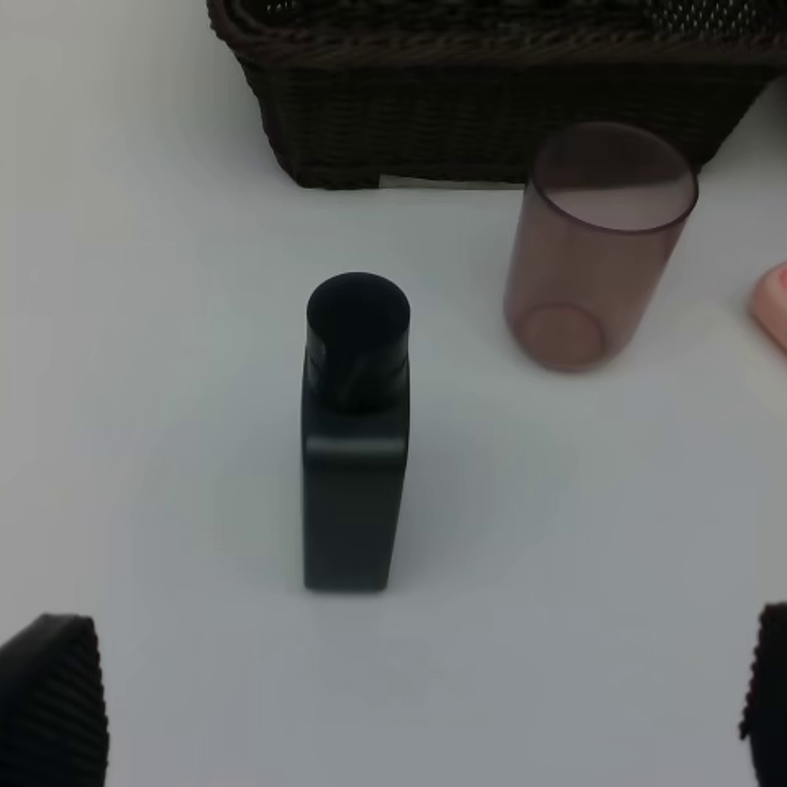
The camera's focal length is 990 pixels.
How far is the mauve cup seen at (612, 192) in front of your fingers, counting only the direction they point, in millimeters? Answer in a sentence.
The approach-axis offset between the TCP and the mauve cup seen at (612, 192) is 314 millimeters.
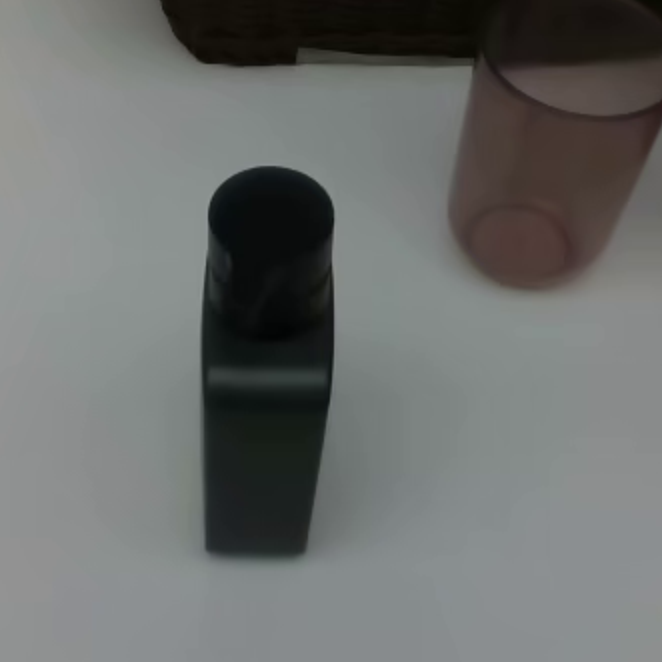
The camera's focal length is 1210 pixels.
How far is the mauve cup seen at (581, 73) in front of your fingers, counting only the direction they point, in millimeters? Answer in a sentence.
The approach-axis offset between the TCP and the mauve cup seen at (581, 73) is 313 millimeters.
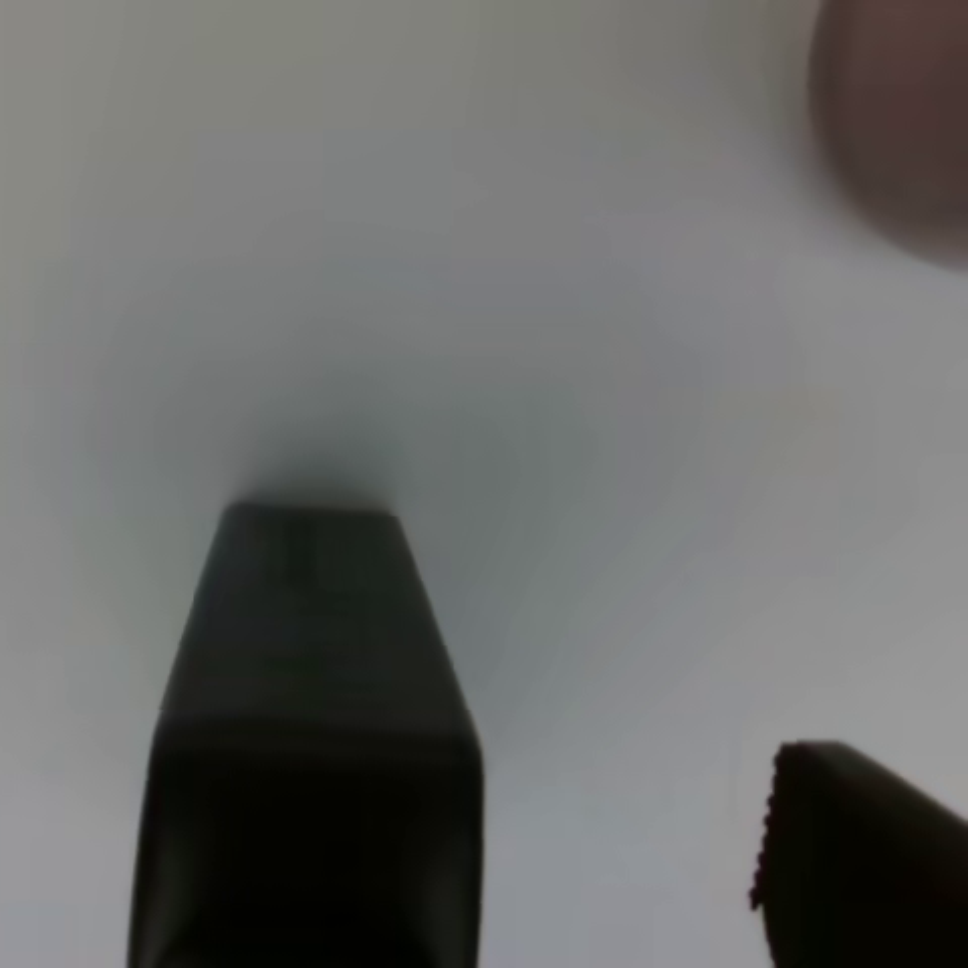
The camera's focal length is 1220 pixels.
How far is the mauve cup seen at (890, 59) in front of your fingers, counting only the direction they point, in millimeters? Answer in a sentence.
The approach-axis offset between the TCP and the mauve cup seen at (890, 59) is 63 millimeters.
